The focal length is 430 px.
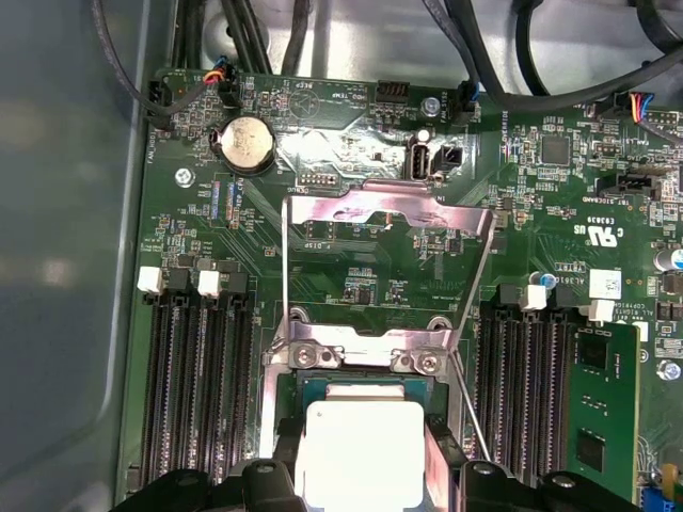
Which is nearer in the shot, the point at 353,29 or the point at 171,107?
the point at 171,107

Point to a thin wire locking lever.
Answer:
(469, 403)

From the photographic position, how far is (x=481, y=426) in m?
0.16

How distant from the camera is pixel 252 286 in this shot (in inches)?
6.39

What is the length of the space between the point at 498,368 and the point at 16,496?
155 millimetres

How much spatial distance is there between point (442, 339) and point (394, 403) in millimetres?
30

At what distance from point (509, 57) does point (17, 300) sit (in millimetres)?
201

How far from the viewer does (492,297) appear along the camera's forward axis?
0.512 feet

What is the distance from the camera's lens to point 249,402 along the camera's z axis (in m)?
0.16

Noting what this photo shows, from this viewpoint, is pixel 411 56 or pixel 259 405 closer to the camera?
pixel 259 405

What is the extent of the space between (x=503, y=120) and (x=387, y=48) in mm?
59

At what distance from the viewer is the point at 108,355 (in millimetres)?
150

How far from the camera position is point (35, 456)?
115 mm

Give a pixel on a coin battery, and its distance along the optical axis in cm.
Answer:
(248, 144), 16.0 cm

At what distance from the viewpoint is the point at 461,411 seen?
0.525 feet

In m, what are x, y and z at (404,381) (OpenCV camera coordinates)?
(0.024, 0.044, 0.154)

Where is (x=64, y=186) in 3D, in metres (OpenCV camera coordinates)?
(-0.078, -0.021, 0.119)

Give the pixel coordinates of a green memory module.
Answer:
[604,411]

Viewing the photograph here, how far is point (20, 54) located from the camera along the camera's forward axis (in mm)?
98

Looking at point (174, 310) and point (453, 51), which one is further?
point (453, 51)

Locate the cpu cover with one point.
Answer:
[427, 213]
